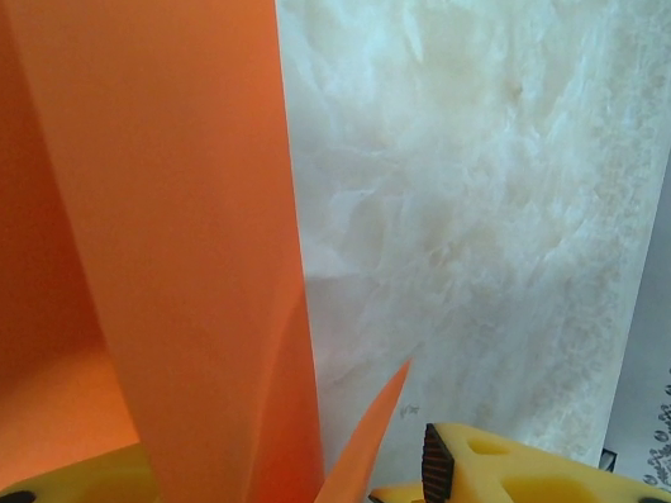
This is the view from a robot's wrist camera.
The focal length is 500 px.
Which one is more in the foreground, the surface at x=470, y=136 or the surface at x=220, y=72?
surface at x=220, y=72
Does the camera see the surface at x=366, y=475 from a shorter distance than the surface at x=515, y=370? Write 1 for yes and 0 for no.
1
How far does the surface at x=172, y=214 lie from the point of view of this shot? Give it in centimeters. No need to be exact. Digits only.
11
Quick check: how far is the surface at x=661, y=425 from the surface at x=220, y=72? Give it in centimeters. No need to be exact. Digits only.
68
Distance of the surface at x=661, y=425 from the lens? Give it in centimeters. No need to be exact. Digits only.
59
